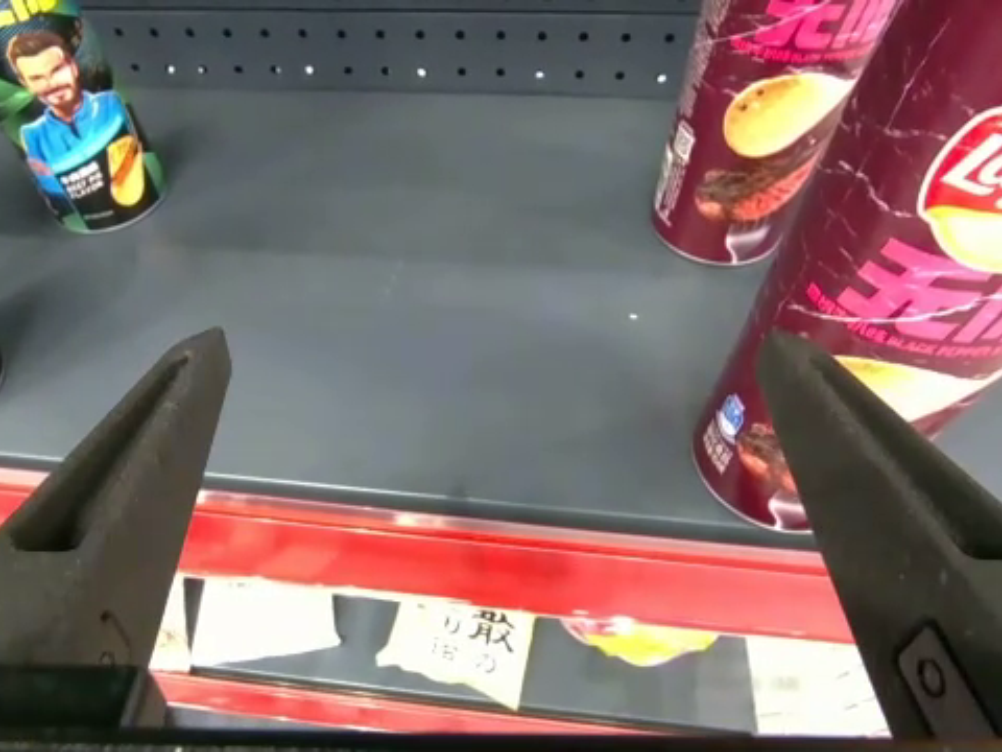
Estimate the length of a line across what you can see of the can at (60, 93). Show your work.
Physical span ≈ 5.9 cm
Edges: (2, 129), (107, 66)
Span in pixels = √((107 − 2)² + (129 − 66)²) = 122 px
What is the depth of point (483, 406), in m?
0.297
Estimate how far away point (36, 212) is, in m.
0.399
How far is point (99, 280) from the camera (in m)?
0.360
